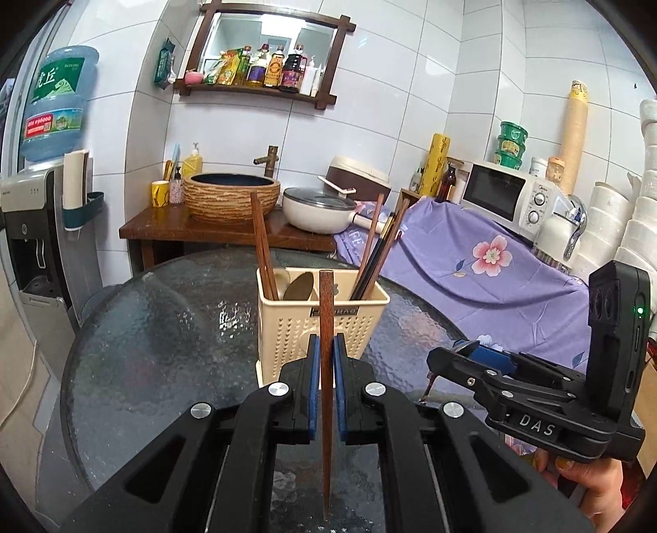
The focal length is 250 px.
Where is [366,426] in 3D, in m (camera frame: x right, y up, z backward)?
(0.011, -0.045, -0.065)

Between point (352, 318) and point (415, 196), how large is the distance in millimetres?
1167

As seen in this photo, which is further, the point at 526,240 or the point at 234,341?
the point at 526,240

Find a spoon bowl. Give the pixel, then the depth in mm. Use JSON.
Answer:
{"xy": [299, 287], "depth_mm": 303}

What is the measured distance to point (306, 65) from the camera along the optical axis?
838 millimetres

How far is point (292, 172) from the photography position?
1169 mm

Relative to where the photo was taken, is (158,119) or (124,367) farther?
(158,119)

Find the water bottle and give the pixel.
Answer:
(58, 103)

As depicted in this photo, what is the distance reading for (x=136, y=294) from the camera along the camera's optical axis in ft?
1.327

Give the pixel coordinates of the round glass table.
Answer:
(164, 328)

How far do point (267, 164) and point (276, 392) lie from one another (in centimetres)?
113.9

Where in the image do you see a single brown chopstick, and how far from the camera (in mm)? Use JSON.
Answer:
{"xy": [327, 328], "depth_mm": 114}

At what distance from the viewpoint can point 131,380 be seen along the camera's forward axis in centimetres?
24.8

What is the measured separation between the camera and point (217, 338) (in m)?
0.376

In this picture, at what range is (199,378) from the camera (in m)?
0.296

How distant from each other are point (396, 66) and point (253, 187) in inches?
41.93

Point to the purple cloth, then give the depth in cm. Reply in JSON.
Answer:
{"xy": [472, 254], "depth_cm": 83.3}

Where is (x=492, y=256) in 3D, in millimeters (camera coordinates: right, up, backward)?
(587, 68, -759)

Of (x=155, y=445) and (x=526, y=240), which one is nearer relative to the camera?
(x=155, y=445)

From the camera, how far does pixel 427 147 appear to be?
1265mm

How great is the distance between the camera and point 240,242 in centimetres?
79.4

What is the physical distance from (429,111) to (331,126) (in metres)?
0.609
